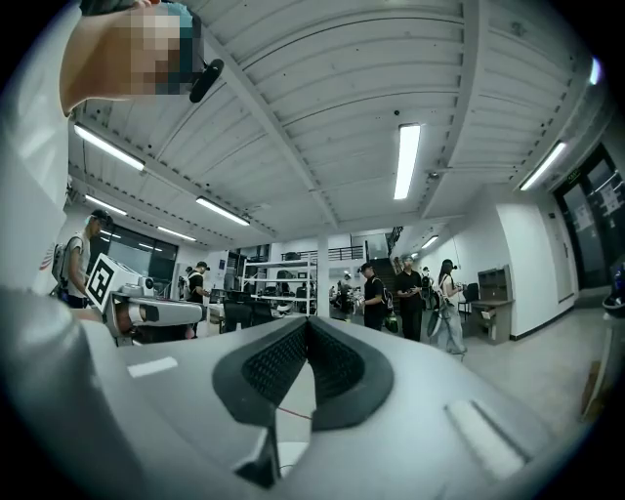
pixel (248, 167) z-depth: 2.1 m
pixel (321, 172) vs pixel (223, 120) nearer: Pixel (223, 120)
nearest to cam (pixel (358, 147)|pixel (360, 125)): Pixel (360, 125)
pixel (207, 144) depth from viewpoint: 1.6 m
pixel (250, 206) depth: 3.2 m
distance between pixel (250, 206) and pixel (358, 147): 2.6 m
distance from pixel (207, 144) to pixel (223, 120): 0.5 m
